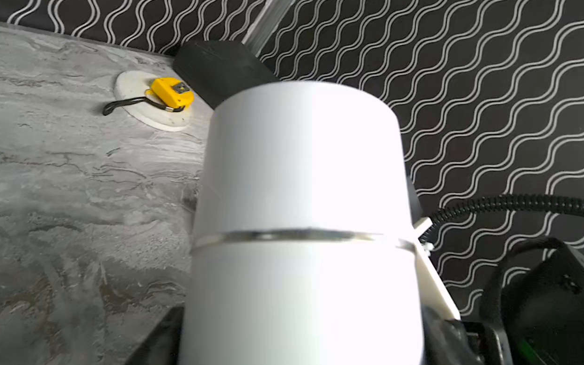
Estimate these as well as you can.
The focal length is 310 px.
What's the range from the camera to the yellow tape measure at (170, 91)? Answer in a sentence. That's 505 mm.
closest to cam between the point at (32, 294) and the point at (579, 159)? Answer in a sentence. It looks like the point at (32, 294) is nearer.
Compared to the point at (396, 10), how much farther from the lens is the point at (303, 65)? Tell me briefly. Approximately 132 mm.
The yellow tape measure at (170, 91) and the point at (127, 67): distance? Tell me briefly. Around 86 mm, point to point.
